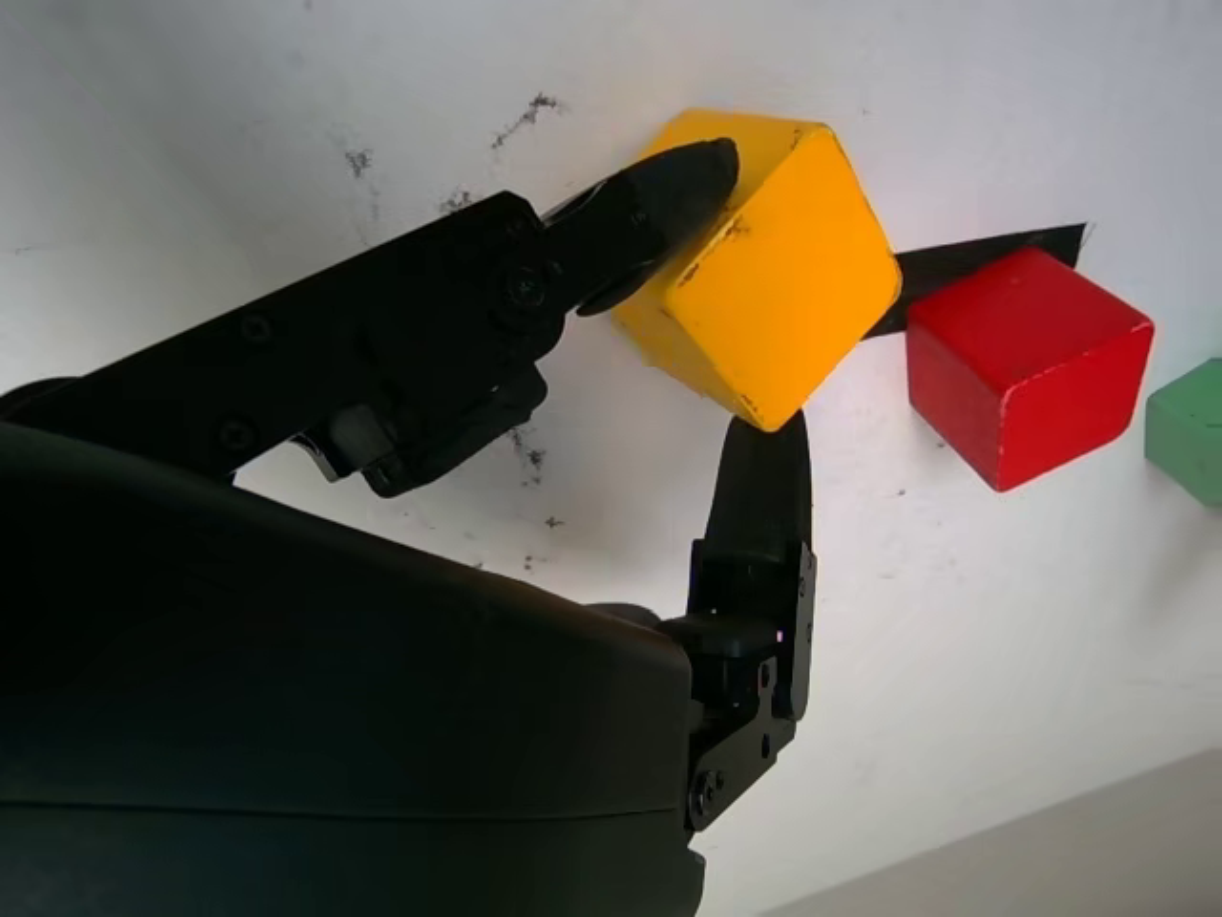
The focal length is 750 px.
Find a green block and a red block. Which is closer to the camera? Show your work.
Green block: pixel (1186, 409), depth ≈ 29.1 cm
Red block: pixel (1028, 354), depth ≈ 20.9 cm
Compare the depths: 20.9 < 29.1
Closer to the camera: red block
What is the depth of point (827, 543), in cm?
30.8
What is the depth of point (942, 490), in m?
0.306
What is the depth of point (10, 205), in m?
0.154
